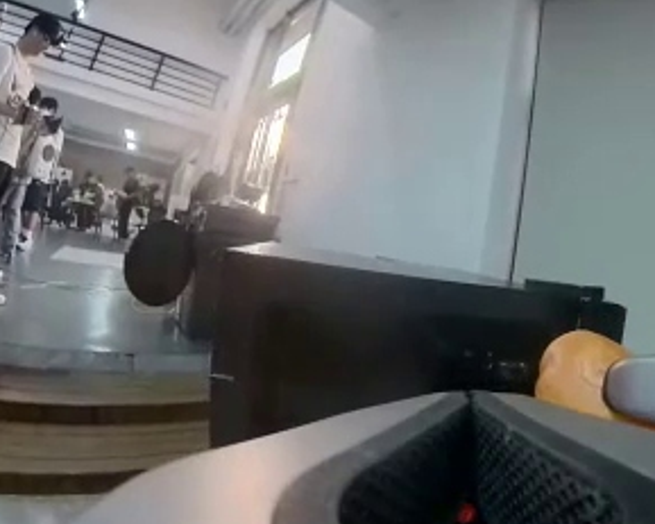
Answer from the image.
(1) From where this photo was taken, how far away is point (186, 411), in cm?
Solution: Approximately 184.2 centimetres.
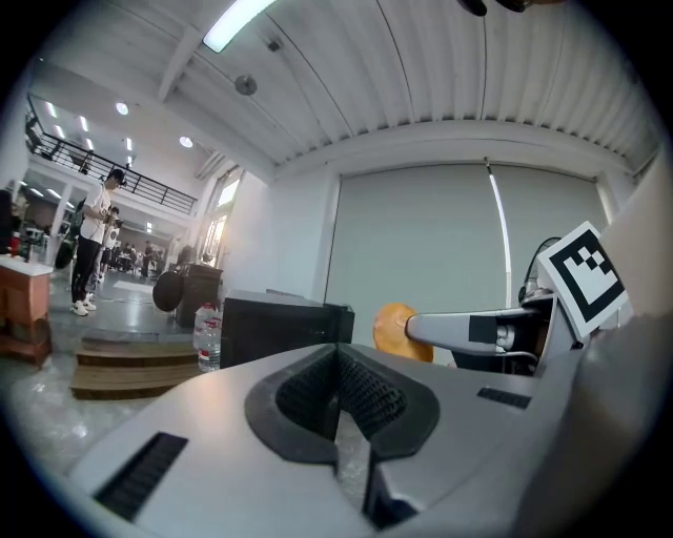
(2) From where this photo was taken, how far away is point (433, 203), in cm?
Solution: Approximately 150.0 centimetres.
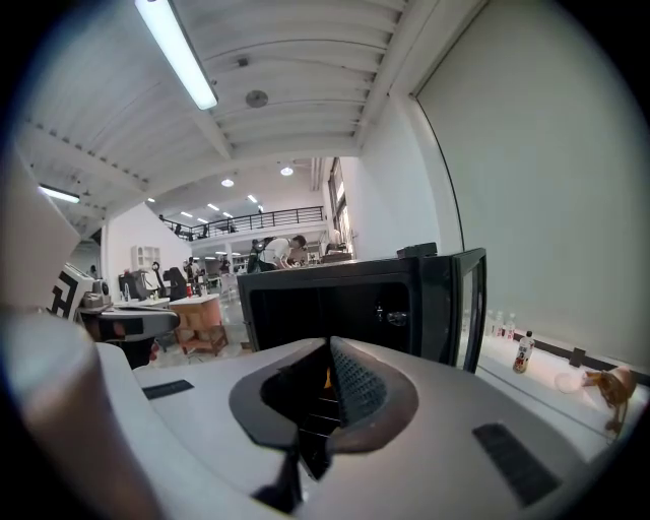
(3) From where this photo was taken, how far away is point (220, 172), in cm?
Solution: Approximately 194.5 centimetres.
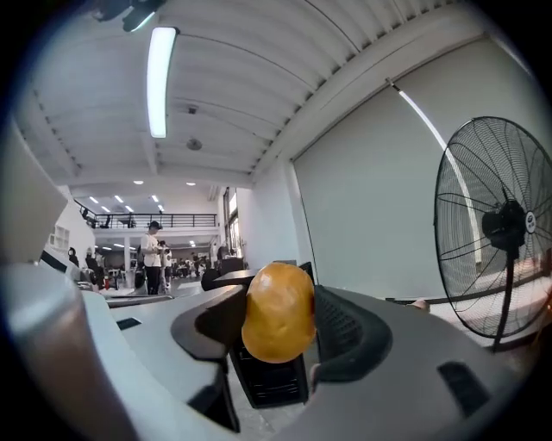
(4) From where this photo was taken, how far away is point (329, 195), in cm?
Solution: Approximately 166.1 centimetres.
